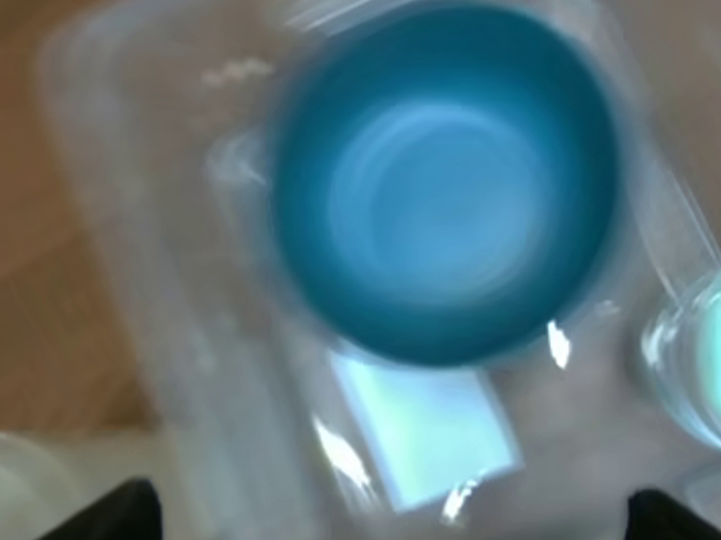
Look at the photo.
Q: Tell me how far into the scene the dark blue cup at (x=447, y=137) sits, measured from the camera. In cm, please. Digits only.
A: 35.0
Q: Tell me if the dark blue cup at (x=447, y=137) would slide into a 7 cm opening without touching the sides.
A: No
